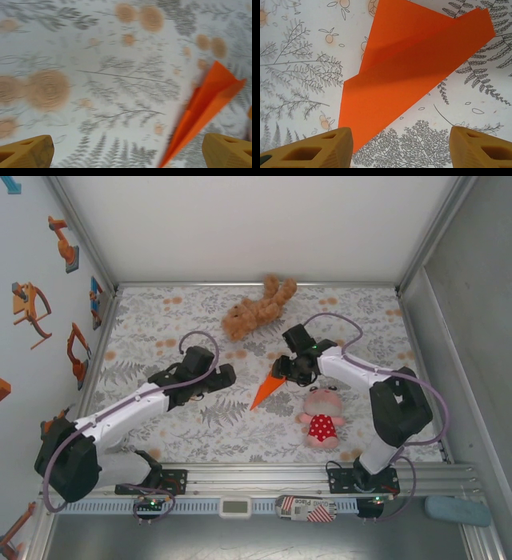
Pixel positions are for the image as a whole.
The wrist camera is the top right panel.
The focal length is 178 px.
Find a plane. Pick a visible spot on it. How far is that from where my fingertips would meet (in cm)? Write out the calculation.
Where the fingertips would meet: pixel (401, 136), depth ≈ 9.4 cm
Plane: pixel (413, 71), depth ≈ 12.3 cm
Ahead = object depth - fingertip depth = 12.3 - 9.4 = 2.9 cm
Right of the fingertips ≈ 0.9 cm
Down from the fingertips ≈ -3.4 cm
Distance = √(ahead² + right² + down²) = √(2.9² + 0.9² + (-3.4)²) = 4.6 cm
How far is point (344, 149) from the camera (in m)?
0.084
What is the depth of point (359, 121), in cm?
14.7
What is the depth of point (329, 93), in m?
0.181
